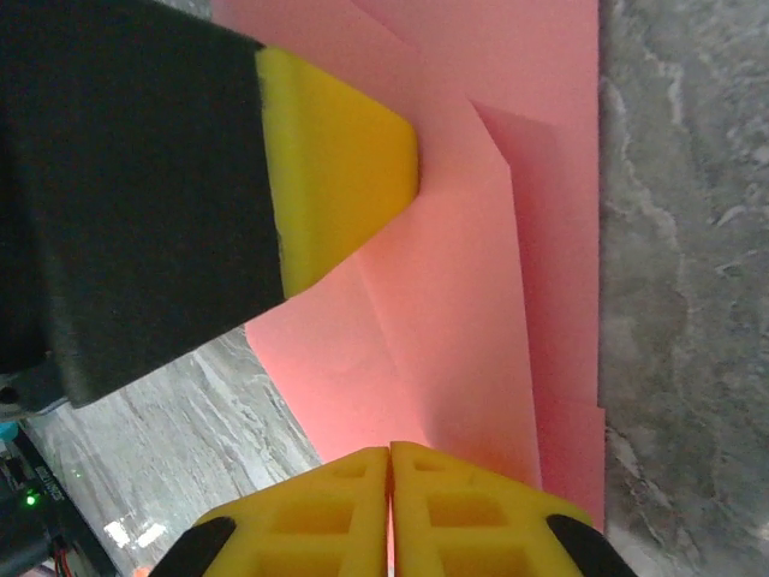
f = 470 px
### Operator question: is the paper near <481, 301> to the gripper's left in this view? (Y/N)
N

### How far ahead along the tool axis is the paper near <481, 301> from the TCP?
13 millimeters

